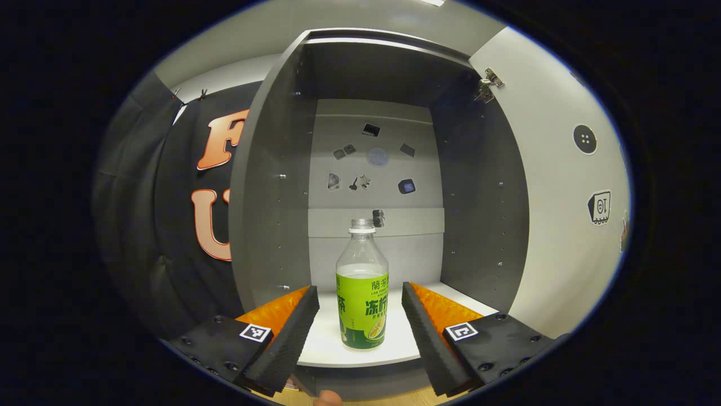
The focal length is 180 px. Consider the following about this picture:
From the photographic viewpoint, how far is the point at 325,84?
375 millimetres

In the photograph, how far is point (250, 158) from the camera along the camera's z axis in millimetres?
135

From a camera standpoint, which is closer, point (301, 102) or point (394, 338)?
point (394, 338)

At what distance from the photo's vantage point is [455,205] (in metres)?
0.379

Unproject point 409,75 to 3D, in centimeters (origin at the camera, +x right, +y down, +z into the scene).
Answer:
(12.0, -35.5, 31.5)

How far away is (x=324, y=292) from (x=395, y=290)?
0.173 metres

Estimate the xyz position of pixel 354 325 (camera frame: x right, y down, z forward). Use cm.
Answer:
(-0.6, 15.9, 16.6)

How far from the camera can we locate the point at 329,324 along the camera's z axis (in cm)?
24.2

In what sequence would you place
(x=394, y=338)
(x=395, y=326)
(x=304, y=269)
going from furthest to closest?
1. (x=304, y=269)
2. (x=395, y=326)
3. (x=394, y=338)

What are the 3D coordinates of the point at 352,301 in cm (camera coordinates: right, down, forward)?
(-0.7, 11.9, 16.8)

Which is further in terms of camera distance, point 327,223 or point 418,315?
point 327,223

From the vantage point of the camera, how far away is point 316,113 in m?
0.462

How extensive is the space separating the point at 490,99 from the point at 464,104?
0.318 ft

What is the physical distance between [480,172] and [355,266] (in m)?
0.304

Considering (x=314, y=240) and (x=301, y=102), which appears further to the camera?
(x=314, y=240)

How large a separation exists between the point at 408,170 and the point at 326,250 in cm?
30.7

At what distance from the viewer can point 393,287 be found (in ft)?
1.315

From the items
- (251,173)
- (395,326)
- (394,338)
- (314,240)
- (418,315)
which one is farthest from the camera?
(314,240)

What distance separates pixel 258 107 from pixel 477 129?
1.235 feet

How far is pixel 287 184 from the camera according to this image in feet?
0.825

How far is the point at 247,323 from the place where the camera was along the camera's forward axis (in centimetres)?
7.1

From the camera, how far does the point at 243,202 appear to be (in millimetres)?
126

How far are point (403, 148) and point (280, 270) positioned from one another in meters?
0.439
